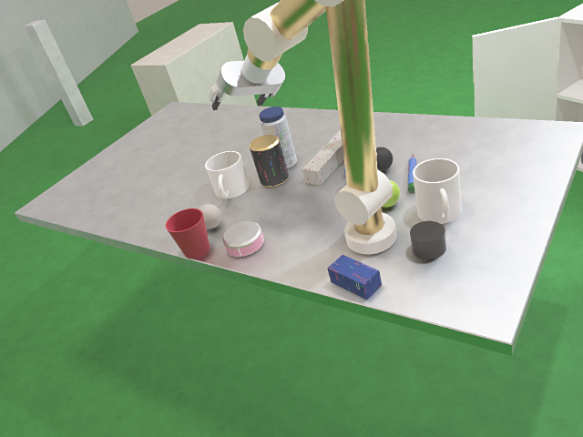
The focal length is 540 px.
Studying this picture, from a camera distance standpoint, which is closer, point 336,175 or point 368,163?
point 368,163

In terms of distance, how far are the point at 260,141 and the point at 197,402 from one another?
869 mm

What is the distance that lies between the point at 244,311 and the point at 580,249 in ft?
3.845

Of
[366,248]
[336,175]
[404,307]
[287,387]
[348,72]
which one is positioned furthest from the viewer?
[287,387]

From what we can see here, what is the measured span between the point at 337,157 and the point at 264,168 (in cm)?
18.3

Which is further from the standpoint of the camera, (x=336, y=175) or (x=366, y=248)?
(x=336, y=175)

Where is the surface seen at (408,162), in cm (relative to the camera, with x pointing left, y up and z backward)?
(-27.8, 13.3, -128.3)

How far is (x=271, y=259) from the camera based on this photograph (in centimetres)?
110.7

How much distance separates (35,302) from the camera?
7.501 ft

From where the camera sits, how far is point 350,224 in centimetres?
108.4

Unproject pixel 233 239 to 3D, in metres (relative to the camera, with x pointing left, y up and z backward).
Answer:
(0.121, -0.045, -1.132)

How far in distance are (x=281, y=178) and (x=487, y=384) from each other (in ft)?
2.666

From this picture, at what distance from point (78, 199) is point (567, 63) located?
1.789 m

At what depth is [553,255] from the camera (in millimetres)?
1828

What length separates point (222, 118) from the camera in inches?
68.62

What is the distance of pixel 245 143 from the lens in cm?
156.3

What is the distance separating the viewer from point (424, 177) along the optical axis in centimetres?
110.6

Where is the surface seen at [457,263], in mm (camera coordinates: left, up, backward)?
(-300, -81, -976)

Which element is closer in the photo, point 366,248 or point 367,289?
point 367,289

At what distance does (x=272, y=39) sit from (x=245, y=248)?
42.9 centimetres

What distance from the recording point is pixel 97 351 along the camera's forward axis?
6.427 feet

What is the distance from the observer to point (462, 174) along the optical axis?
119.4 cm

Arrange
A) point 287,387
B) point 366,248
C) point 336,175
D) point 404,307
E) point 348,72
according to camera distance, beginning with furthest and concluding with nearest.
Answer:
1. point 287,387
2. point 336,175
3. point 366,248
4. point 404,307
5. point 348,72
